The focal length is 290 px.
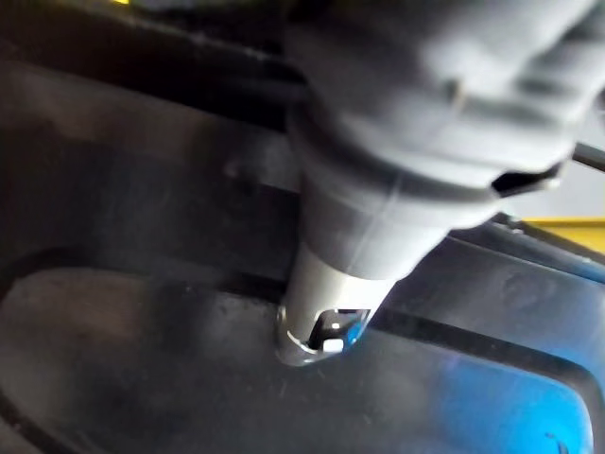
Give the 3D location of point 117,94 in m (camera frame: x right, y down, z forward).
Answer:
(-0.066, -0.048, 0.098)

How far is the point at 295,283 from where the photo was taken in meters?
0.09

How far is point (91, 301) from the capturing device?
0.388 ft

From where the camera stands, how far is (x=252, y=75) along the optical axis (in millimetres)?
91

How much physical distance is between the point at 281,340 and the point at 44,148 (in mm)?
112

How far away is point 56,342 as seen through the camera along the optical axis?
0.407 feet

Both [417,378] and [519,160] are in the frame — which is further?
[417,378]

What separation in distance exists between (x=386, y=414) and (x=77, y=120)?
17.2cm

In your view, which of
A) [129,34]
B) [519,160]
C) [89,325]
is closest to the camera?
[519,160]

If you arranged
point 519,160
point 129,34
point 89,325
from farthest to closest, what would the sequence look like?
point 89,325 > point 129,34 > point 519,160

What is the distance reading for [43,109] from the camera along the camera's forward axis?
100 millimetres

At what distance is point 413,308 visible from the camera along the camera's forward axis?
117 mm

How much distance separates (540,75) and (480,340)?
108 millimetres

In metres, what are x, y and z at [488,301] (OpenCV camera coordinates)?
(0.071, 0.027, 0.115)

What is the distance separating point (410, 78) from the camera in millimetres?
47

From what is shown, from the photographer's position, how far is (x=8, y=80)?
0.10 meters

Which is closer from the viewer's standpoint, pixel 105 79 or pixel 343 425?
pixel 105 79

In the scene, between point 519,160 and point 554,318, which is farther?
point 554,318

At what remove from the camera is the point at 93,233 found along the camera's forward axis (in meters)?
0.11

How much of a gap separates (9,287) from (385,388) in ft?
0.54

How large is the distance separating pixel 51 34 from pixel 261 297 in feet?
0.37

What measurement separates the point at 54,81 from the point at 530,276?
18.7 cm

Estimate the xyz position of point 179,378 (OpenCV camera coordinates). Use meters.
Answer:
(-0.059, 0.064, 0.127)
